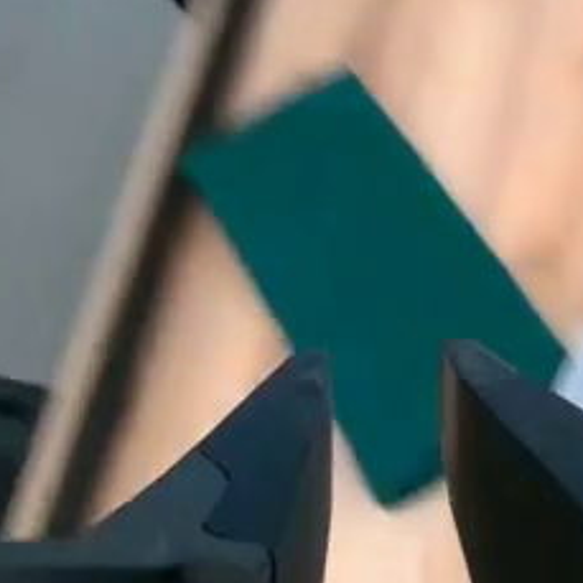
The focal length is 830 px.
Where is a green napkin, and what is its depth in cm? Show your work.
Pixel: (357, 266)
Opposite edges: (283, 334), (472, 224)
Size in the image = √((472 - 283)² + (334 - 224)²) = 219 px
Real size ≈ 11.8 cm
Depth = focal length · real size / size in the image = 830 · 11.8 / 219 = 44.7 cm
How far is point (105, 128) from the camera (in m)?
1.582
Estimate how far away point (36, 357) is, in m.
1.438
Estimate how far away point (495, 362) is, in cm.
9.7
